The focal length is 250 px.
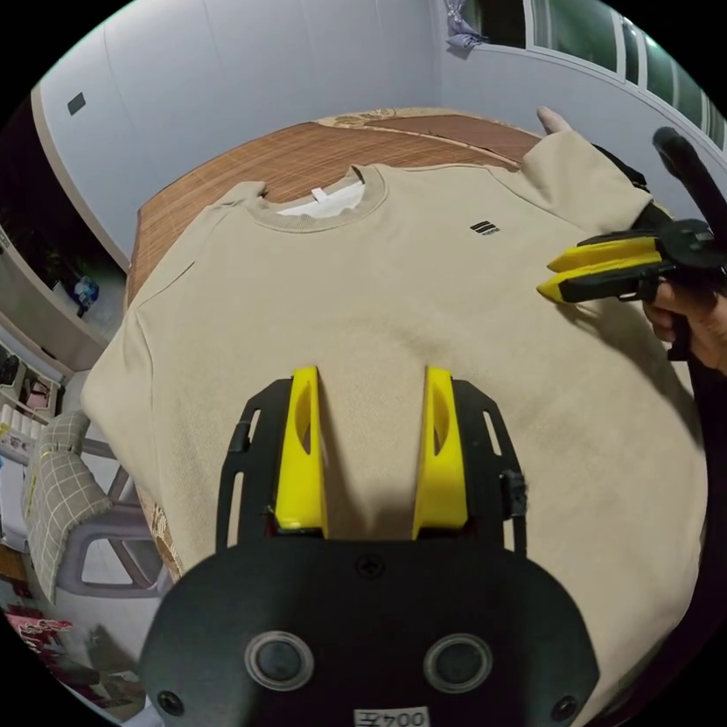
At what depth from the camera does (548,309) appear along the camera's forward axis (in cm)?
20.7

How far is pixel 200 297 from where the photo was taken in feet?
0.812

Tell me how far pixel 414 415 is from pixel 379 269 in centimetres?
15.7

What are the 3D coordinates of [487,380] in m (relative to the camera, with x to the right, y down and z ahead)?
(0.097, 0.013, 0.176)

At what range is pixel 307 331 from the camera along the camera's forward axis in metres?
0.211

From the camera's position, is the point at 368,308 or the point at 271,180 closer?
the point at 368,308

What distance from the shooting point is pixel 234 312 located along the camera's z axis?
0.753 feet

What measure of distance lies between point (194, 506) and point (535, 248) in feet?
1.479

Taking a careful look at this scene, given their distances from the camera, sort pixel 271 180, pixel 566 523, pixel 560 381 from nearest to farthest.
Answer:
pixel 566 523 → pixel 560 381 → pixel 271 180

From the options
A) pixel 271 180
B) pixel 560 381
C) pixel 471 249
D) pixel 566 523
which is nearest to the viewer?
pixel 566 523

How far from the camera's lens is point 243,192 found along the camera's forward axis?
0.371 m

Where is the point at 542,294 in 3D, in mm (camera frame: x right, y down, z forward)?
(192, -77, 217)

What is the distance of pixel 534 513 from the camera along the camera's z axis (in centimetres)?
12.5

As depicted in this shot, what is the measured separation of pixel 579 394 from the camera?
0.162 meters

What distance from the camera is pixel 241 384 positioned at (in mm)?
189

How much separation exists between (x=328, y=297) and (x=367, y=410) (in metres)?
0.118

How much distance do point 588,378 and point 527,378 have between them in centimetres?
7.1

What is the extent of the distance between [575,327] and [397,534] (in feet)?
0.825

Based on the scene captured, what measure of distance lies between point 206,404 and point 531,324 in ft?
0.993

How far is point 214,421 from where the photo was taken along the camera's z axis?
0.174 metres

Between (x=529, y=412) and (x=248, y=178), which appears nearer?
(x=529, y=412)

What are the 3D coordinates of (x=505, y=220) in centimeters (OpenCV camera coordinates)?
(20.1, -20.9, 28.4)

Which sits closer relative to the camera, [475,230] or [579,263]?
[579,263]
